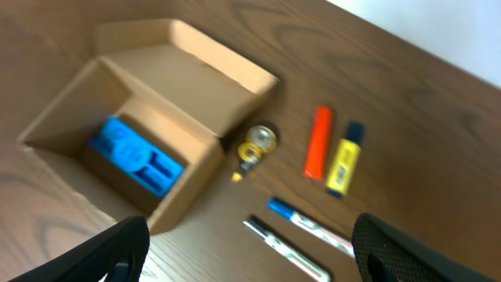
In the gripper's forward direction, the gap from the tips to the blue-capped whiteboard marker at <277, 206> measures 8.4 inches.
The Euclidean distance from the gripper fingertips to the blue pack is 11.8 inches.
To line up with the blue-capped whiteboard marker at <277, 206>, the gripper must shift right.
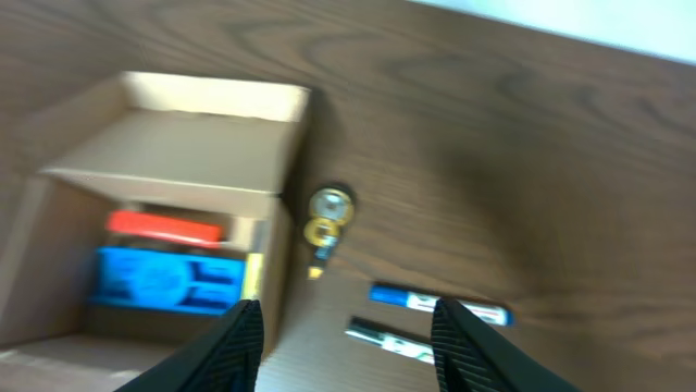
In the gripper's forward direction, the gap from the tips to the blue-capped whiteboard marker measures 7.8 inches.
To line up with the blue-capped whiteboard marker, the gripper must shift right.
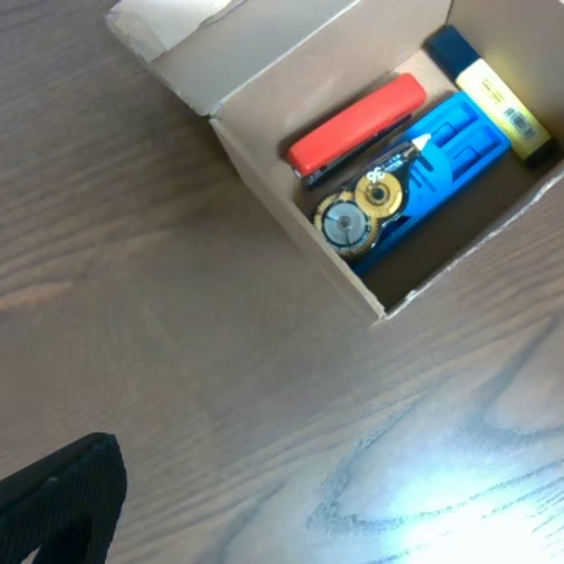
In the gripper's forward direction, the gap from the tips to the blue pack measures 10.9 inches.
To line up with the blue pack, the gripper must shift right.
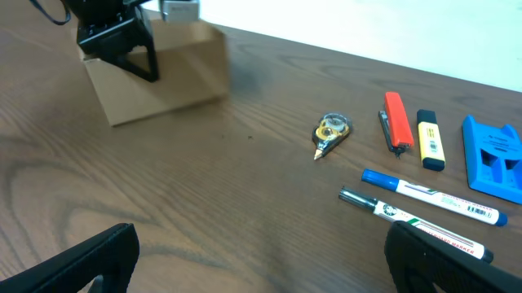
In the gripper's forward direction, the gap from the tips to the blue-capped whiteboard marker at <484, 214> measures 5.5 inches.
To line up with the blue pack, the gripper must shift right.
